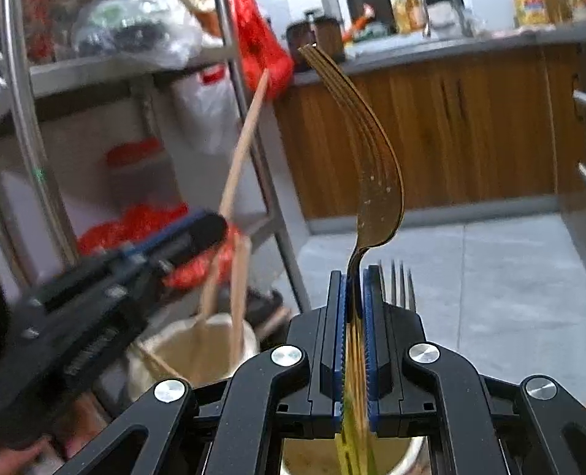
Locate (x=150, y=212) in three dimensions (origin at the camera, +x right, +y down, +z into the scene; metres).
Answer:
(-0.293, -0.043, 0.733)

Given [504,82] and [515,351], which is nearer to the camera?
[515,351]

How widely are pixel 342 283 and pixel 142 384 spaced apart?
0.160 m

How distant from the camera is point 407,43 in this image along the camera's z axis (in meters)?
1.706

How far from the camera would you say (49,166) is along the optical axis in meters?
0.434

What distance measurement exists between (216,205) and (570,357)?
119.3cm

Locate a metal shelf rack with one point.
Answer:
(11, 29)

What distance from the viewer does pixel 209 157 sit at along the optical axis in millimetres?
1264

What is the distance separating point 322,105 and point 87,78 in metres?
1.229

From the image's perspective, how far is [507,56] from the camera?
3.764 ft

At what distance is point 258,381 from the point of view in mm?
78

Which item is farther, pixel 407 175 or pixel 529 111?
pixel 407 175

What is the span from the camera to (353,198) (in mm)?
1719

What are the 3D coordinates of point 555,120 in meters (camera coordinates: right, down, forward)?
(1.001, -0.431, 1.142)

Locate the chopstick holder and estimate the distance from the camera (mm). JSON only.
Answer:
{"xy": [171, 342], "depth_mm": 229}

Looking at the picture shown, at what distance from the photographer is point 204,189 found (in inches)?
48.99

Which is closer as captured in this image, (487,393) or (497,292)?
(487,393)

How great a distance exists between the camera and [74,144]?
80.5 cm

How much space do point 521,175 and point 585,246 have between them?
0.482 m

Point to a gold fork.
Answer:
[373, 164]
